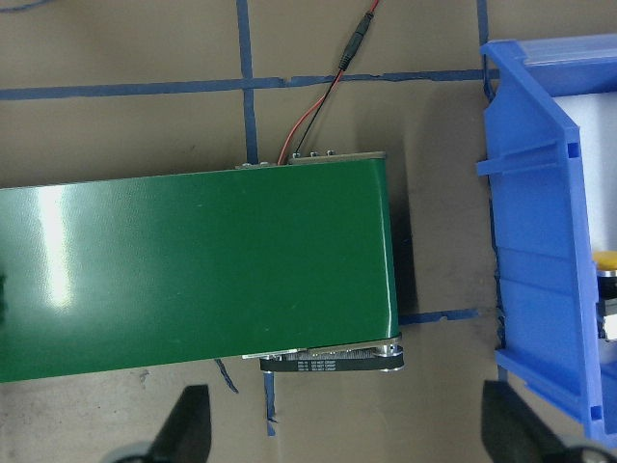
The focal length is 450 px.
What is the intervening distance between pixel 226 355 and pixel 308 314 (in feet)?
0.245

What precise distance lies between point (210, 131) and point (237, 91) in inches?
1.82

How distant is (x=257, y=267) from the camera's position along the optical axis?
36.5 centimetres

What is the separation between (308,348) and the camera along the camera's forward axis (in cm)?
36.9

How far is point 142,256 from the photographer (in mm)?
355

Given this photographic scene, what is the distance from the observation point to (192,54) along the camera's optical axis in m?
0.420

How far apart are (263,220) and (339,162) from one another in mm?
78

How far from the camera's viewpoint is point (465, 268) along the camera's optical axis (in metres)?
0.453

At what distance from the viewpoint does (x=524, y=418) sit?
0.119 meters

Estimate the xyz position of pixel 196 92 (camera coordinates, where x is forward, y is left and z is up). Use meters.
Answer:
(0.422, 0.108, 0.131)

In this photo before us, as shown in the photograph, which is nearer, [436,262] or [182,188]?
[182,188]

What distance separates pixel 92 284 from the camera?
35.2cm

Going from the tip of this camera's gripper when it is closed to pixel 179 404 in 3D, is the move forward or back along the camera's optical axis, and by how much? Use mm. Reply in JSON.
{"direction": "back", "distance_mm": 29}

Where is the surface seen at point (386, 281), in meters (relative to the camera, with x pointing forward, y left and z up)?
(0.375, -0.063, -0.042)

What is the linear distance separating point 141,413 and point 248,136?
0.284 m

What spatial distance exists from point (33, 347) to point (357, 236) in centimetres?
27.0

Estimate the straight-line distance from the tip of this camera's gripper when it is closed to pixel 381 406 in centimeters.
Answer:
31.8

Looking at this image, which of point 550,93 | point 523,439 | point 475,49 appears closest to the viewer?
point 523,439

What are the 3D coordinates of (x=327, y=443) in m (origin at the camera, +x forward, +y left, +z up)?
(0.446, -0.017, -0.211)

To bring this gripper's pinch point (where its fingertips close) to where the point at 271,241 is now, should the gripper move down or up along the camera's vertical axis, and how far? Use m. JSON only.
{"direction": "up", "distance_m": 0.049}

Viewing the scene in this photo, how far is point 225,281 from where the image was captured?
0.362 meters

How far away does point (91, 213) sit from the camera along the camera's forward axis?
0.350 meters

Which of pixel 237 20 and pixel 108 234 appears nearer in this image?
pixel 108 234

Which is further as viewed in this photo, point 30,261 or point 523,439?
point 30,261

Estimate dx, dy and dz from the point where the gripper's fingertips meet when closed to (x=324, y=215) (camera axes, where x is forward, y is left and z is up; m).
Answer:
(0.208, 0.000, 0.071)

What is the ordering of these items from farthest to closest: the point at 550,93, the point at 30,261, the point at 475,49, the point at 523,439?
the point at 475,49, the point at 550,93, the point at 30,261, the point at 523,439

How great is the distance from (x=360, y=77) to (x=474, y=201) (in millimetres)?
168
